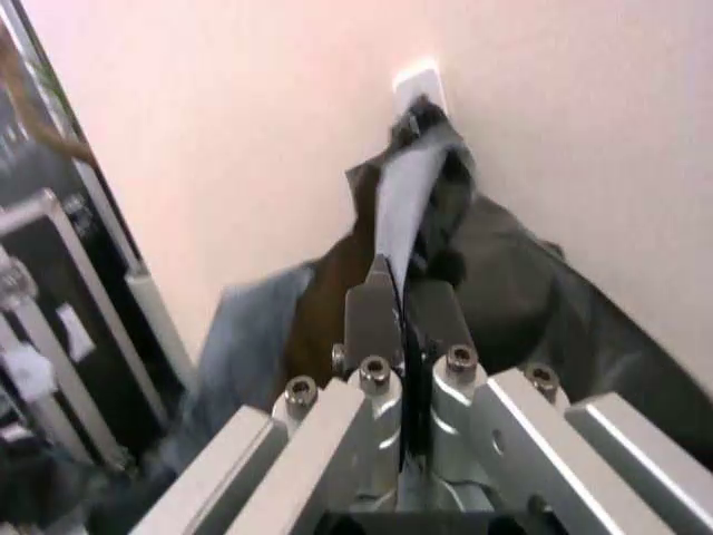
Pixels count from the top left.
Estimate the real-world distance between the spot at (68, 424) and the spot at (627, 275).
Roughly 125.0 cm in a straight line.
Guess how far the spot at (478, 125) is from the lens.
About 37.1 cm.
Work out which of the spot at (572, 42) and the spot at (68, 424) is closer to the camera.
Should be the spot at (572, 42).
